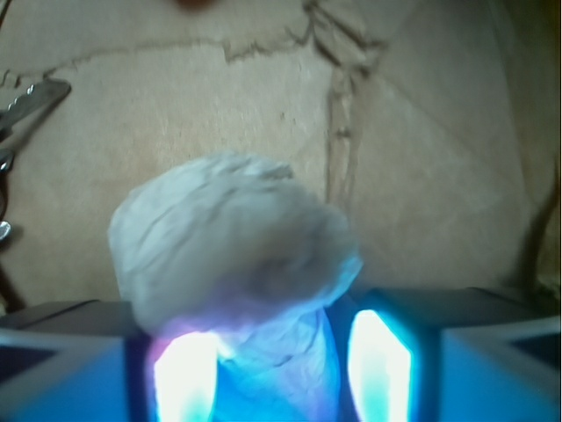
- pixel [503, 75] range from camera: 7.4 cm.
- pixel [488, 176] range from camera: 7.6 cm.
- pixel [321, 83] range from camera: 7.8 cm.
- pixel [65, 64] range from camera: 7.9 cm.
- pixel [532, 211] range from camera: 7.6 cm.
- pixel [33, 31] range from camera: 7.9 cm.
